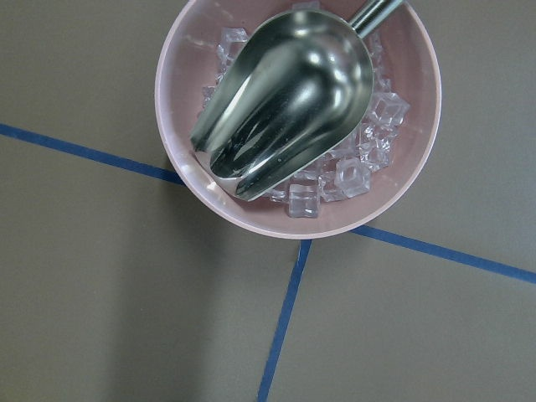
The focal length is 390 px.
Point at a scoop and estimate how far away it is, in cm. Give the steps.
Location: (295, 91)
Edges: (243, 47), (356, 124)
Apparent size = √((356 − 243)² + (124 − 47)²) = 137 px
Physical size ≈ 9.8 cm
Depth = focal length × physical size / apparent size = 390 × 9.8 / 137 = 27.9 cm
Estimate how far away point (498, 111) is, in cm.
36.9
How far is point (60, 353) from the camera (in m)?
0.367
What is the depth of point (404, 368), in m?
0.372
